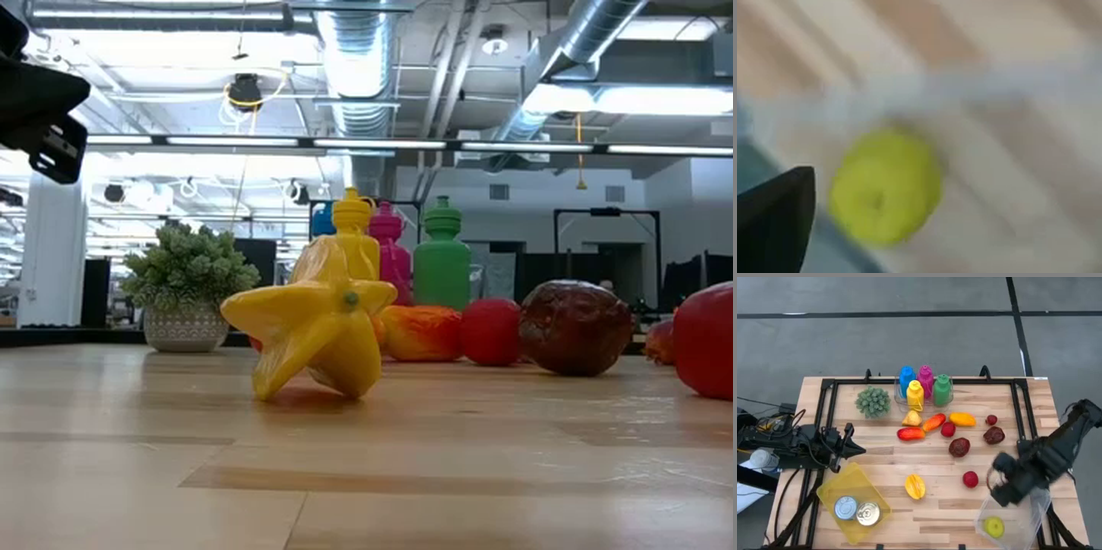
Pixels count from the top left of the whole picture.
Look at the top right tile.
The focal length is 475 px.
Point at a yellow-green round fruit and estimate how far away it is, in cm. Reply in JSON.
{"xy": [886, 184], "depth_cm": 28.2}
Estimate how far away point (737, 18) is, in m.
0.344
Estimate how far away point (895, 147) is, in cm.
29.2
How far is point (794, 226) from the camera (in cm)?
9.4
